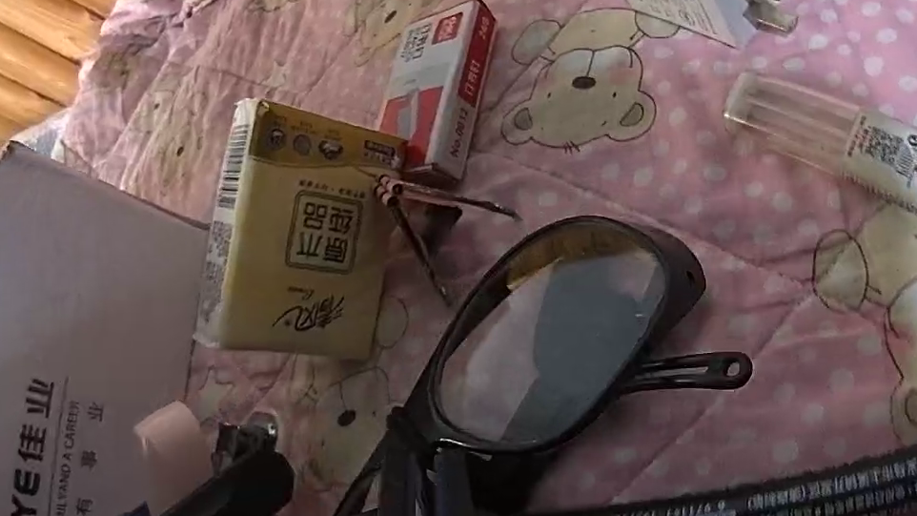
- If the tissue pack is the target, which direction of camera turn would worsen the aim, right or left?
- Right
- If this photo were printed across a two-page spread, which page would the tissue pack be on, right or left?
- Left
